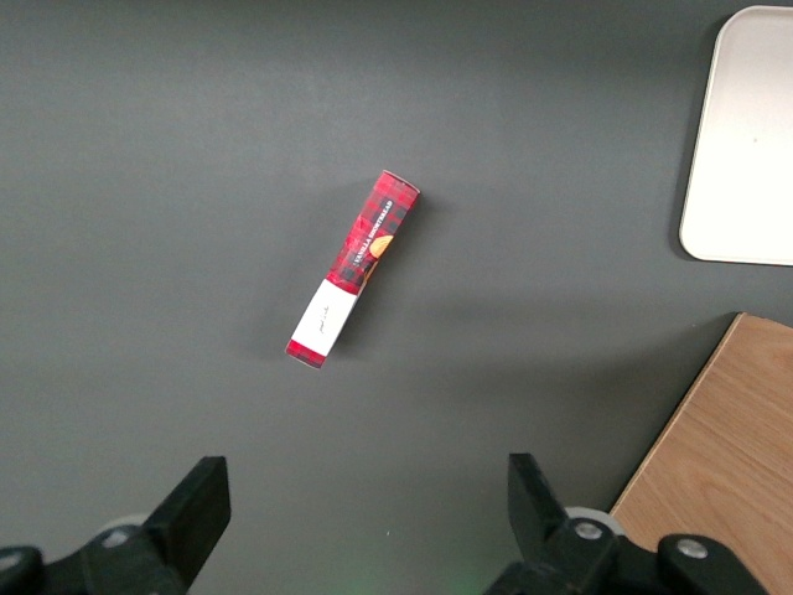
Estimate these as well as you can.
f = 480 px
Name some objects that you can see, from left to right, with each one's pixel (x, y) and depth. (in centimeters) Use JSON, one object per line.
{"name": "red and white box", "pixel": [392, 197], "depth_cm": 45.6}
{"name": "brown wooden board", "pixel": [721, 466], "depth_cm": 50.6}
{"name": "white tray", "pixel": [739, 206], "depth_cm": 54.0}

